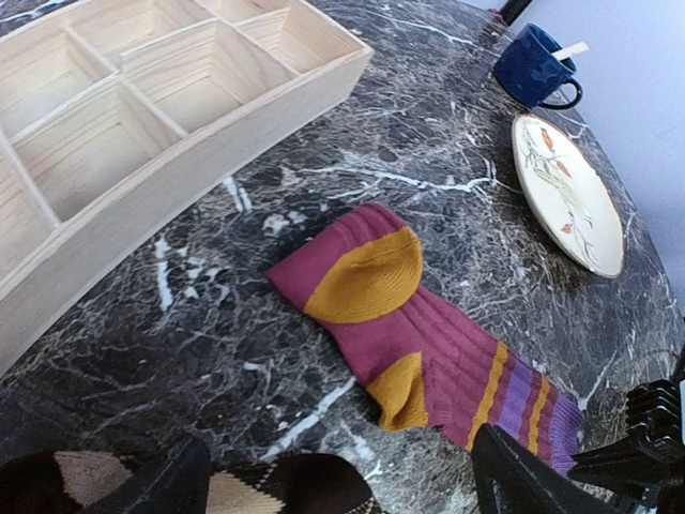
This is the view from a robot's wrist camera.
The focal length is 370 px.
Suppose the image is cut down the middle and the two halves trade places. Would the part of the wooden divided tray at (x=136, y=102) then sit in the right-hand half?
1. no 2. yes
2
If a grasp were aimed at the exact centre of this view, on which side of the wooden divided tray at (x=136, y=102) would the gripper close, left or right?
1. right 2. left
1
